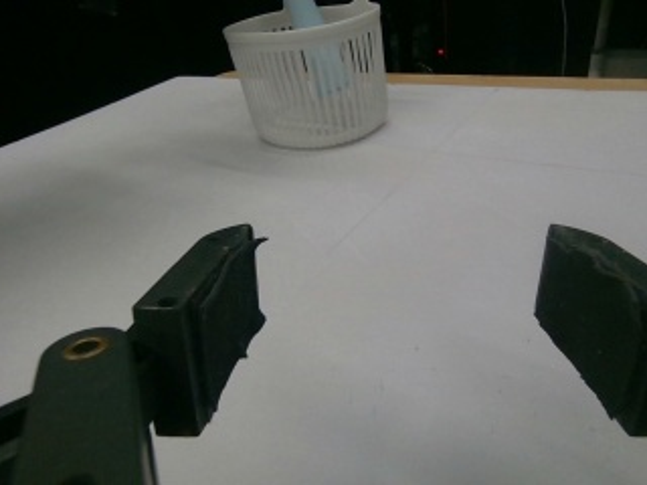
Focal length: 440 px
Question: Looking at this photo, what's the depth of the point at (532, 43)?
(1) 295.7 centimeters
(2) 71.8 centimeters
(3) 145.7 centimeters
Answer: 3

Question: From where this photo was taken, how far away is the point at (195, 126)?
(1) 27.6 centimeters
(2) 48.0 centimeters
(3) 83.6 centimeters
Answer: 2

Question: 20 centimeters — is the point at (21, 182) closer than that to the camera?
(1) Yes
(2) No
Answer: 2

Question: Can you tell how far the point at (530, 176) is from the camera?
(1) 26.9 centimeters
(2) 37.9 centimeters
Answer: 1

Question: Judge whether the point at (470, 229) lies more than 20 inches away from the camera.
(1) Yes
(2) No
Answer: 2

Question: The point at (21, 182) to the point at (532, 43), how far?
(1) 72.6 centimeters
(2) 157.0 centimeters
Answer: 2

